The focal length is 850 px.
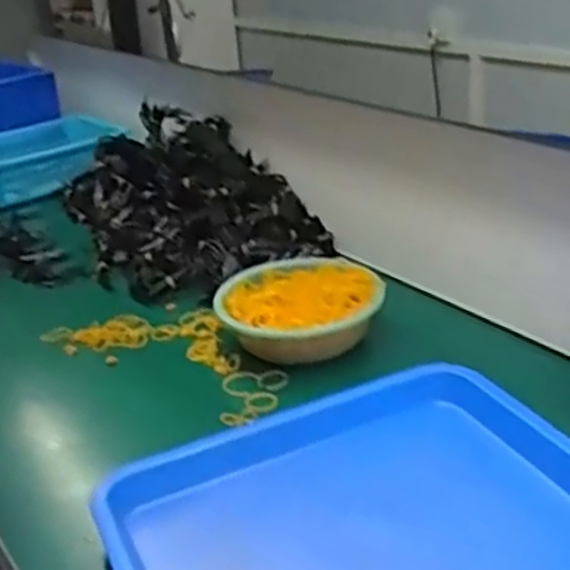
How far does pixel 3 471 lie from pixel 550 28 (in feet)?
7.354

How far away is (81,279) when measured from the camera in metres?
1.229

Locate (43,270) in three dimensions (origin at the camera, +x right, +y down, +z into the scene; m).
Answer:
(-0.363, -0.021, 1.278)

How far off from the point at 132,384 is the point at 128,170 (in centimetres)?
34.4

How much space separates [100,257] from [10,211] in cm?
37.6

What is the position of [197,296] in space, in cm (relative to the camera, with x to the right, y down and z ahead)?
(-11.6, 1.6, 111.8)

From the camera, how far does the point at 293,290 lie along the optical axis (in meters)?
0.983

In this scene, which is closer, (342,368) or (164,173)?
(342,368)

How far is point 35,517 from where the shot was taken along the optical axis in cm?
126.8

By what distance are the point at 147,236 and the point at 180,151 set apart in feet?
0.528

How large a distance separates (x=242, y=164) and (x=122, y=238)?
0.213 m

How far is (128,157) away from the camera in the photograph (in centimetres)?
140.0

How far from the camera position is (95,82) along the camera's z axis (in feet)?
6.674

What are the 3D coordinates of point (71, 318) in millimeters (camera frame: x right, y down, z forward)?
(-306, 49, 1215)

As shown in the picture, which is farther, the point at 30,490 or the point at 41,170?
the point at 41,170

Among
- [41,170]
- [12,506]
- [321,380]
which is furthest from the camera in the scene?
[41,170]

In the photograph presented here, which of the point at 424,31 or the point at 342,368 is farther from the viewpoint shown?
the point at 424,31

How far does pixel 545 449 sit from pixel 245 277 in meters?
0.449

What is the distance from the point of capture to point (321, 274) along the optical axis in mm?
1014

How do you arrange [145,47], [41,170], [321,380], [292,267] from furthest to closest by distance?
1. [145,47]
2. [41,170]
3. [292,267]
4. [321,380]

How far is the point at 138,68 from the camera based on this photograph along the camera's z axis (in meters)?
2.011

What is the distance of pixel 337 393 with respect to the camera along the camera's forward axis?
841 mm

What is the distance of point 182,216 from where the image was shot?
1.240m
